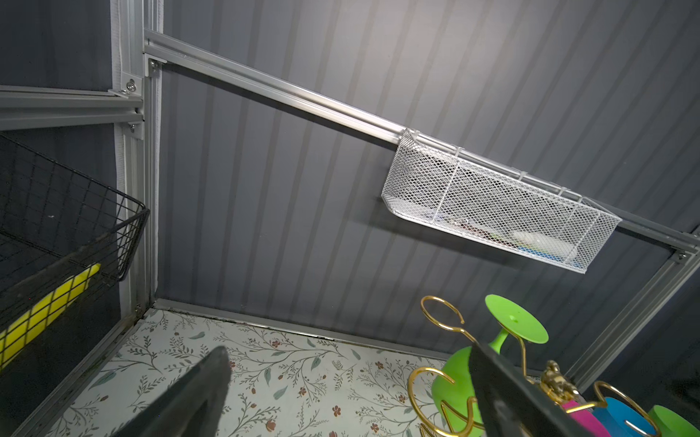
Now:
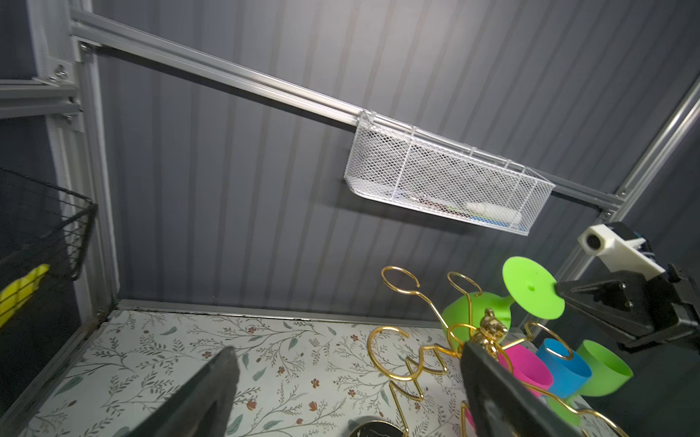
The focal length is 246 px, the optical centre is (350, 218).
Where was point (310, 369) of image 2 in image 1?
[332, 394]
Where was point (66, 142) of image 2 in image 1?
[128, 148]
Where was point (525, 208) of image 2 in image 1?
[584, 243]
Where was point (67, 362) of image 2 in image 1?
[104, 355]
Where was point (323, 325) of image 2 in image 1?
[347, 347]
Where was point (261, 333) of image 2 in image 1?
[284, 348]
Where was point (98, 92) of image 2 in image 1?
[160, 104]
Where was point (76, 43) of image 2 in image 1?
[146, 60]
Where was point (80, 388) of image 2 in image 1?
[112, 383]
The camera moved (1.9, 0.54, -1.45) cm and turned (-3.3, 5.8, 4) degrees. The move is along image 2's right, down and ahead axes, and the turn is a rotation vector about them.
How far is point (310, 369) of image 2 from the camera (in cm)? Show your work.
In image 1: (332, 394)
Lens distortion: small, but non-square pixels can throw off triangulation
Depth by eye: about 50.0 cm
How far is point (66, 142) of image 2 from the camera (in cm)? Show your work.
In image 1: (128, 148)
Lens distortion: small
Without the rotation = (128, 148) rotated by (3.3, -5.8, -4) degrees = (68, 143)
Disparity in x = 68 - 66 = 2 px, too small to triangulate
Depth by eye: about 37.1 cm
